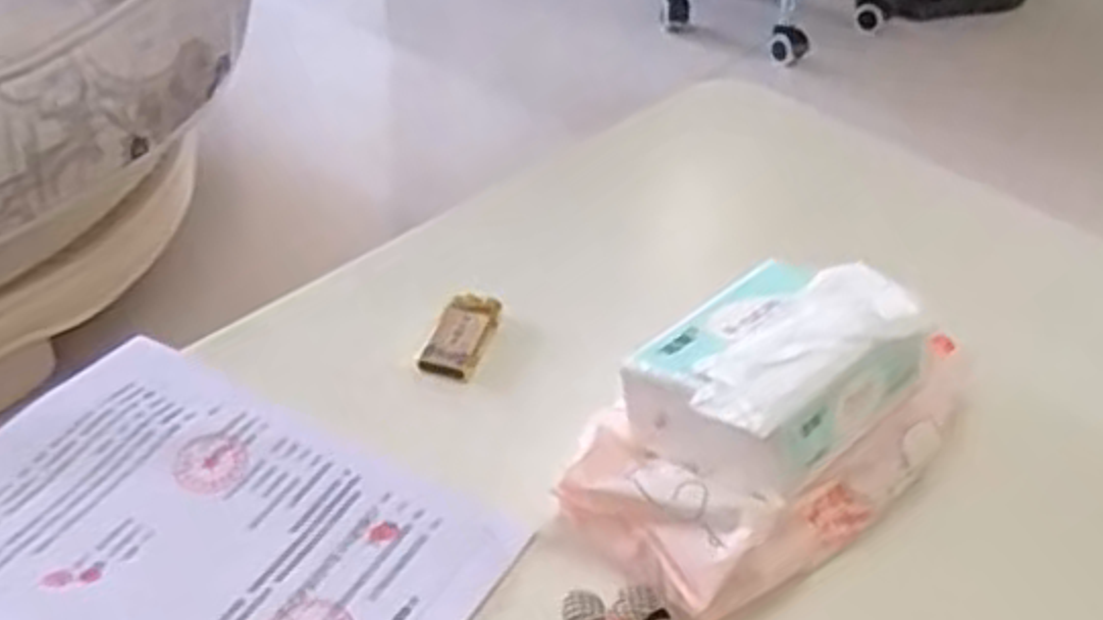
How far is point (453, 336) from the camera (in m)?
0.766
